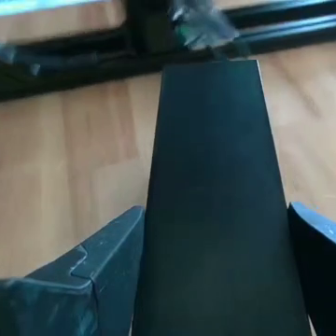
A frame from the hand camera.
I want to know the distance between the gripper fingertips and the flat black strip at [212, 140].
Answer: 1.3 inches
